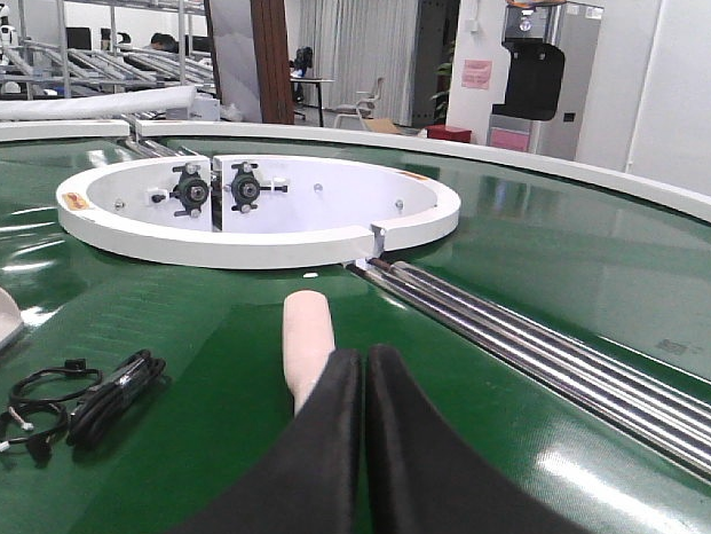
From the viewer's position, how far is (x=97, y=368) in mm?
470

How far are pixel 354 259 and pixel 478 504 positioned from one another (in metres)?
0.661

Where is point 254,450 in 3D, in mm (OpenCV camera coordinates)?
(-68, 124, 388)

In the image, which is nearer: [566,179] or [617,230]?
[617,230]

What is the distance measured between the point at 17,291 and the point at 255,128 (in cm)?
117.6

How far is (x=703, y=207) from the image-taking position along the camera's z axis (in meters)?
1.105

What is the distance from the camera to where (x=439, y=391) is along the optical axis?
1.546ft

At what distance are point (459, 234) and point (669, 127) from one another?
2.962 meters

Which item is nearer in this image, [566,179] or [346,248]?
[346,248]

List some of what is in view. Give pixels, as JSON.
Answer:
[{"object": "grey machine", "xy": [547, 72]}]

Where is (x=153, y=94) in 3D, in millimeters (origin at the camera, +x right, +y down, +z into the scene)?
(-688, -590, 1928)

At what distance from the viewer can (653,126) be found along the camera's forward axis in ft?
10.866

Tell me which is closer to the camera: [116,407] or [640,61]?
[116,407]

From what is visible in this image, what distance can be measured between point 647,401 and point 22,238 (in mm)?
733

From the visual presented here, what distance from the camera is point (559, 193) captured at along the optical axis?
49.62 inches

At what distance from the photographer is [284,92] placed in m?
2.099

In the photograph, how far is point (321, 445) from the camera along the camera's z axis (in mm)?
80

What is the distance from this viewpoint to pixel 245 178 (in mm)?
1158
